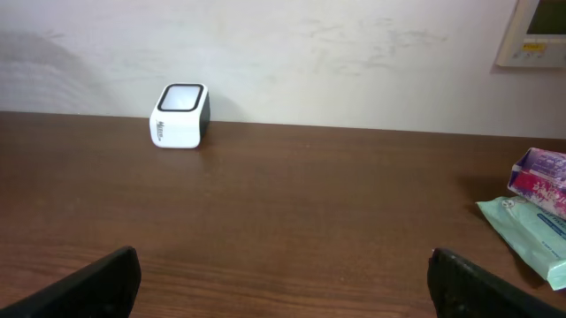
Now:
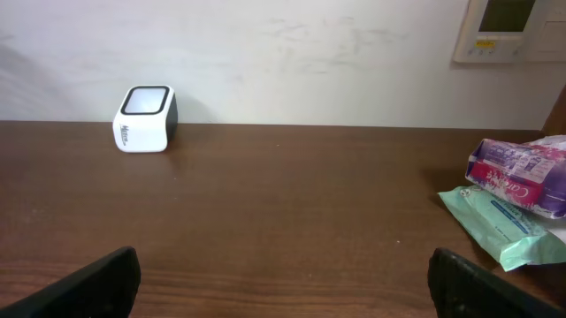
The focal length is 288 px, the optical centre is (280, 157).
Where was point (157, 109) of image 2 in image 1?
[192, 107]
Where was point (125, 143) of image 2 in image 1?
[160, 139]
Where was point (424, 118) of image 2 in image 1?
[461, 124]
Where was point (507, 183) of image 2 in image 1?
[557, 196]
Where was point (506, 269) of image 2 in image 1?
[554, 288]
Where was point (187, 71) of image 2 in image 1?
[221, 71]
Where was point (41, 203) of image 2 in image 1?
[84, 192]
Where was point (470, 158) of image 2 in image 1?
[514, 168]
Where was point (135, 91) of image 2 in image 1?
[171, 88]
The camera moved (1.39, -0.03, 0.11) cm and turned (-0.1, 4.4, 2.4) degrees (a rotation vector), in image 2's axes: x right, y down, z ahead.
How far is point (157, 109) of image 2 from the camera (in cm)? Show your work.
Same point in image 1: (192, 107)
Lens distortion: small
With the camera's turn undone = (192, 107) rotated by (0.1, -4.4, -2.4) degrees = (165, 109)
Disparity in x = 165 - 157 = 8 px, too small to triangulate
Estimated depth ~ 51.5 cm
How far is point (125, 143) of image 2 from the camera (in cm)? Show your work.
Same point in image 1: (160, 139)
Lens distortion: small
With the camera's turn undone = (160, 139) rotated by (0.1, -4.4, -2.4) degrees = (132, 144)
Disparity in x = 132 - 125 = 7 px, too small to triangulate
Estimated depth ~ 49.6 cm
